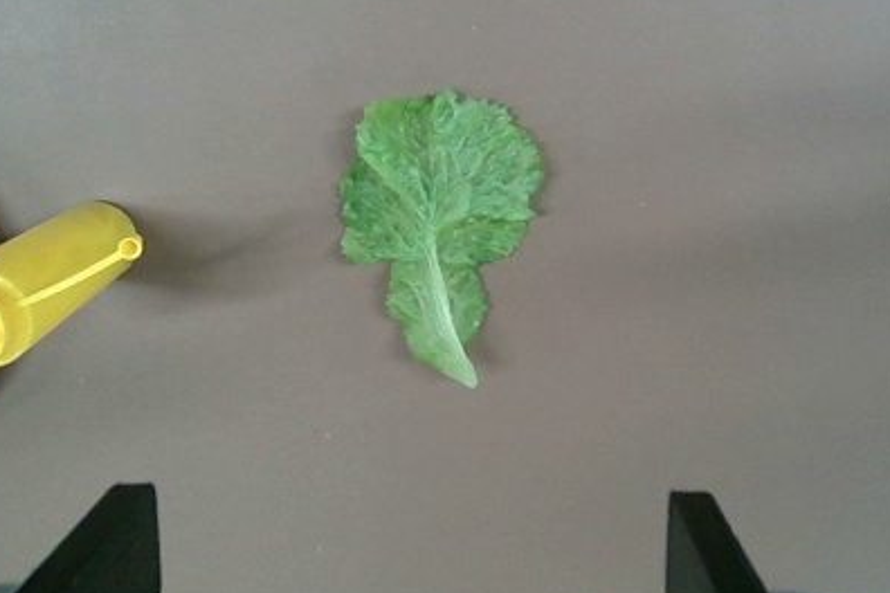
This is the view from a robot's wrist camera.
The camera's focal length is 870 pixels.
the leaf located at [443, 178] along-axis distance ahead of gripper = 341 millimeters
wrist-cam vertical offset from the tool axis to the leaf located at [443, 178] = up 30 millimeters
